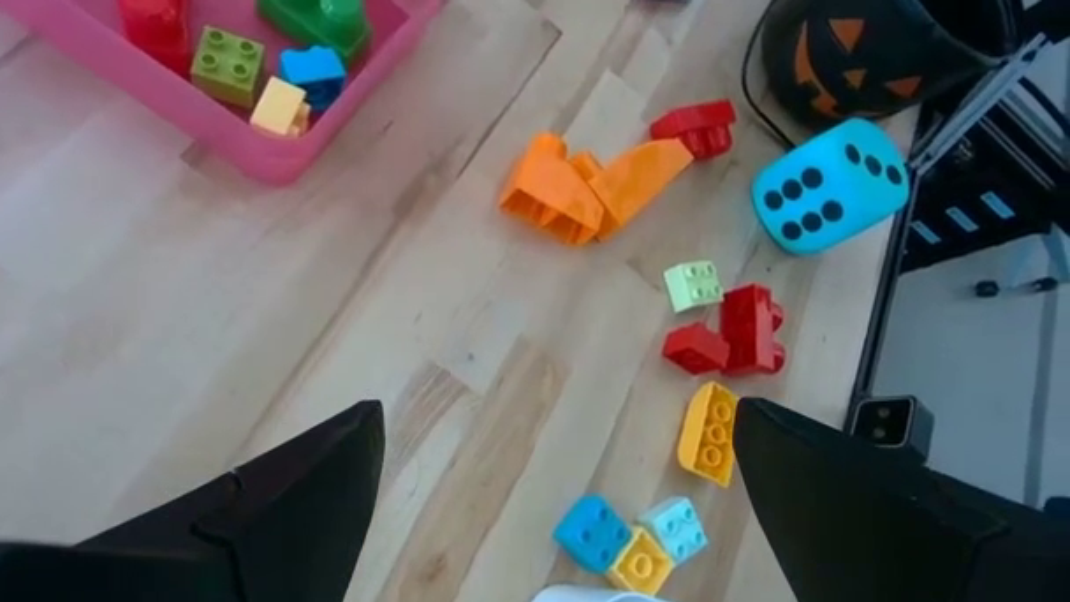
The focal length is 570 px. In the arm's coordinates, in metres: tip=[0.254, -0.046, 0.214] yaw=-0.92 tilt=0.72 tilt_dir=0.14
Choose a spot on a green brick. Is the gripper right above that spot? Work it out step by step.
Green brick: pixel (231, 55)
Going straight down, the gripper lands at: (369, 457)
Gap right in the image ~ -0.094 m
Gap up in the image ~ 0.217 m
Image right, in the arm's axes = (cos(yaw), sin(yaw)) = (cos(-0.92), sin(-0.92)) = (0.606, -0.796)
Image up, in the arm's axes = (-sin(yaw), cos(yaw)) = (0.796, 0.606)
Move = gap right * image right + gap up * image up = -0.094 * (0.606, -0.796) + 0.217 * (0.796, 0.606) = (0.116, 0.206) m
Target = tip + move = (0.254, -0.046) + (0.116, 0.206) = (0.370, 0.160) m
Length of the move = sqrt(0.116**2 + 0.206**2) = 0.236 m
Lined up (within 0.02 m)? 0.236 >= 0.02, so no
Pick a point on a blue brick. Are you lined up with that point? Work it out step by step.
Blue brick: pixel (590, 534)
Going straight down, the gripper lands at: (369, 457)
Gap right in the image ~ 0.126 m
Gap up in the image ~ -0.044 m
Image right, in the arm's axes = (cos(yaw), sin(yaw)) = (cos(-0.92), sin(-0.92)) = (0.606, -0.796)
Image up, in the arm's axes = (-sin(yaw), cos(yaw)) = (0.796, 0.606)
Move = gap right * image right + gap up * image up = 0.126 * (0.606, -0.796) + (-0.044) * (0.796, 0.606) = (0.041, -0.127) m
Target = tip + move = (0.254, -0.046) + (0.041, -0.127) = (0.295, -0.173) m
Length of the move = sqrt(0.041**2 + (-0.127)**2) = 0.133 m
Lined up (within 0.02 m)? 0.133 >= 0.02, so no
